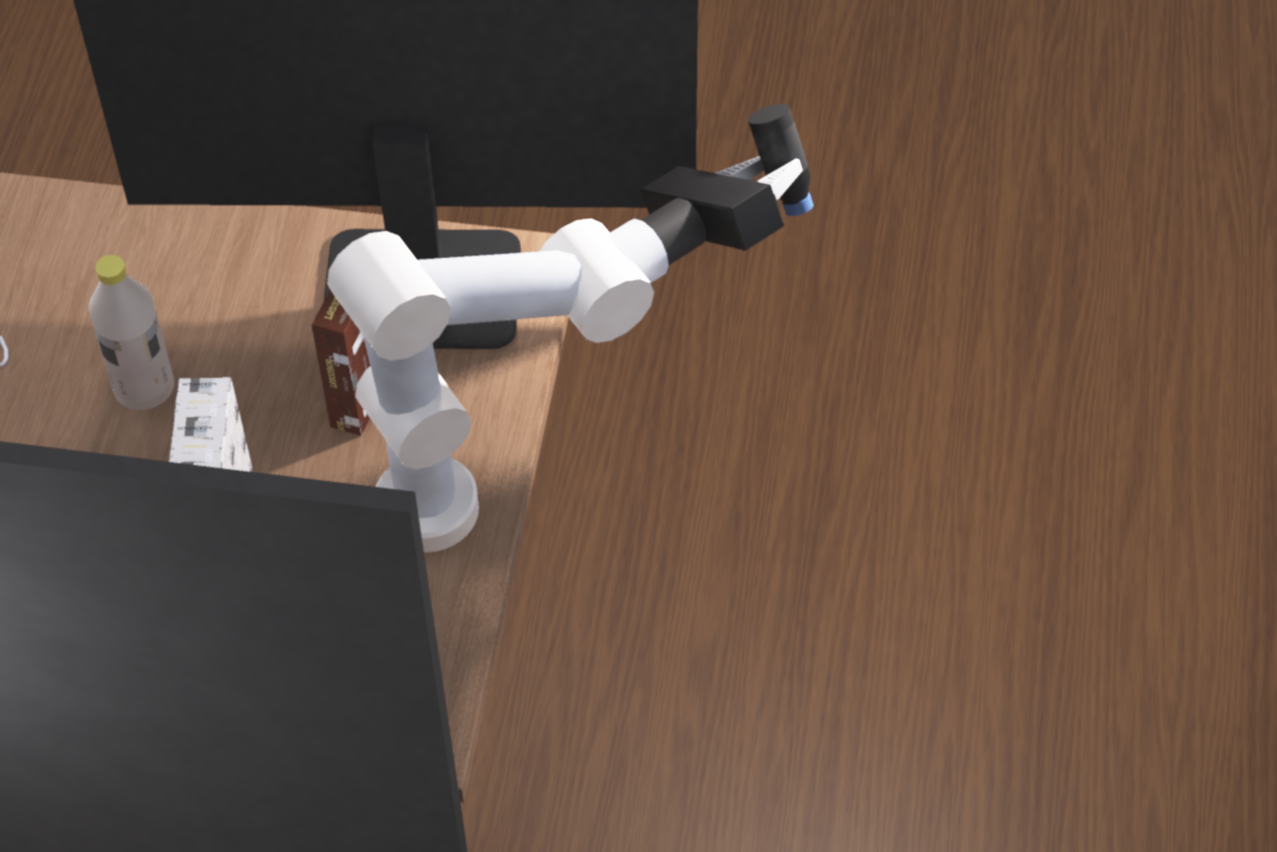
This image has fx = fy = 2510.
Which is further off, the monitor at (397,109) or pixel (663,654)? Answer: pixel (663,654)
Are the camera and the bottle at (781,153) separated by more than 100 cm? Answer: yep
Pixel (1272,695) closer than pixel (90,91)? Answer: yep
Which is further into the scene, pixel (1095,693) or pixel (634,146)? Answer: pixel (1095,693)
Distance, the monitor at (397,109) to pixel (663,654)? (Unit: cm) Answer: 124
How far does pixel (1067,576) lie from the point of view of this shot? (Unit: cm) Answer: 368
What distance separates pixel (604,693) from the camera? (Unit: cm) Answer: 358
